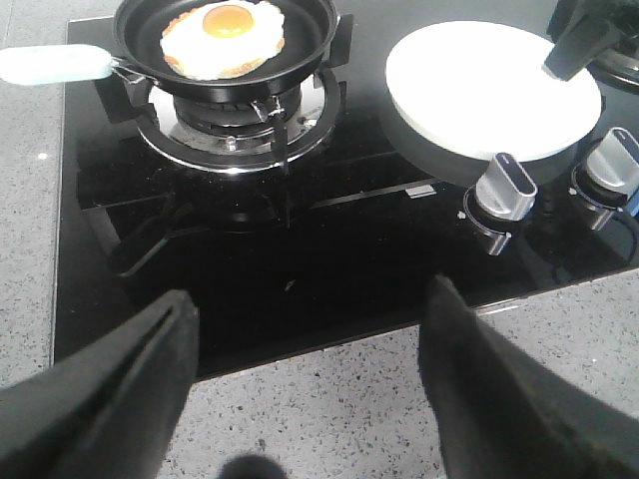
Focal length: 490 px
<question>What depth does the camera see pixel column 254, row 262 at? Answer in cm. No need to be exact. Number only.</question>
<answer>33</answer>
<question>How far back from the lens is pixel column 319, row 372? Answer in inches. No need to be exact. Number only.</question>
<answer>11</answer>
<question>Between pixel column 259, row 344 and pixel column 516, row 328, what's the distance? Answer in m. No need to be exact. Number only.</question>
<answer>0.16</answer>
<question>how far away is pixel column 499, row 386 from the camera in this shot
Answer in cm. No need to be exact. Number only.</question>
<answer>8</answer>
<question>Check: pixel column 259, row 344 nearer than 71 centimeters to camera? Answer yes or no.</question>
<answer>Yes.</answer>
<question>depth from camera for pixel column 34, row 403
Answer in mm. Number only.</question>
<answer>67</answer>
